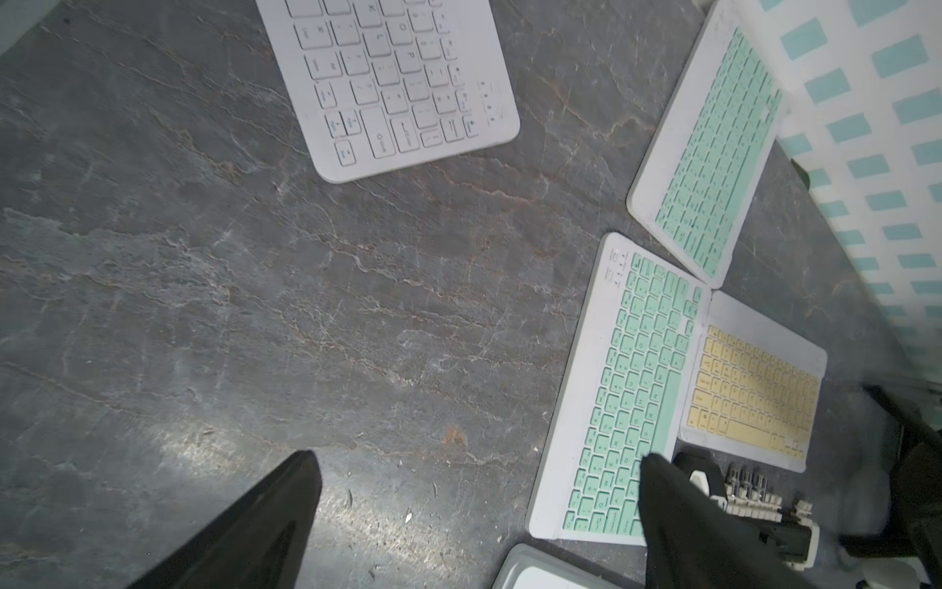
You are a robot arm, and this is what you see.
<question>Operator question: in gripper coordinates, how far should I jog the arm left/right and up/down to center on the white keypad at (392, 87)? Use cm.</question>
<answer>5.4 centimetres left, 10.0 centimetres up</answer>
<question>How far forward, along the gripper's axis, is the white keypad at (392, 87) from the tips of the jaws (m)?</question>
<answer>about 0.187 metres</answer>
